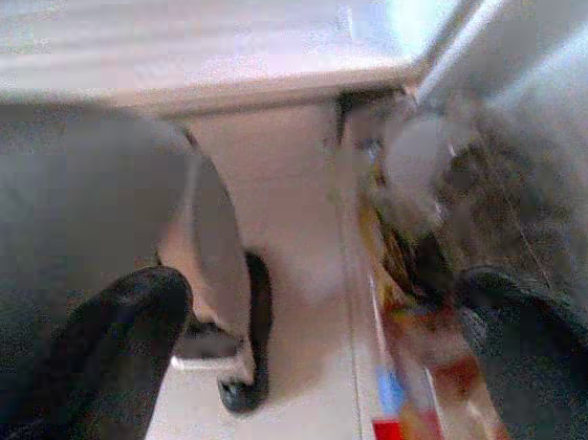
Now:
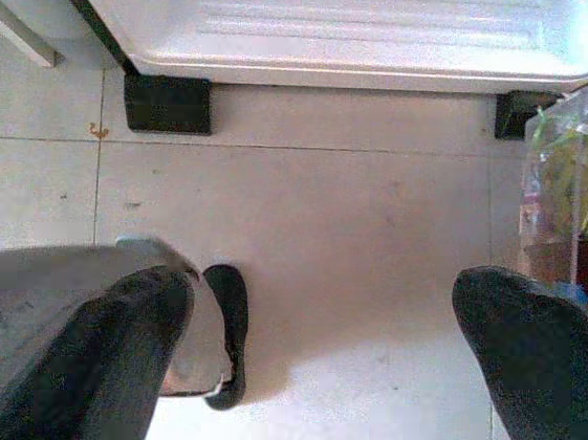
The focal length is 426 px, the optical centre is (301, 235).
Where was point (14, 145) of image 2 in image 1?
out of view
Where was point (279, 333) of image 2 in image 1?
hidden
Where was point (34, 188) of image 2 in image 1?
out of view
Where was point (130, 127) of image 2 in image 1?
out of view
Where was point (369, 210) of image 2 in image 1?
hidden
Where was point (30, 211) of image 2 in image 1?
out of view
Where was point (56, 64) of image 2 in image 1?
out of view
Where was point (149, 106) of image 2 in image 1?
out of view
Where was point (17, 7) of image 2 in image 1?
out of view
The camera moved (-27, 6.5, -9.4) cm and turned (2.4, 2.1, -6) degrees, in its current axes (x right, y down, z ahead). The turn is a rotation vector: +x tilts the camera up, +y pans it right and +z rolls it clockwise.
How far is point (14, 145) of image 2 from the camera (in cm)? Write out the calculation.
Match in image 1: out of view, so can't triangulate
Depth ≈ 56.6 cm
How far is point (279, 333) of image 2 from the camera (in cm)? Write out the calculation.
Match in image 1: hidden, so can't triangulate
Depth ≈ 58.8 cm
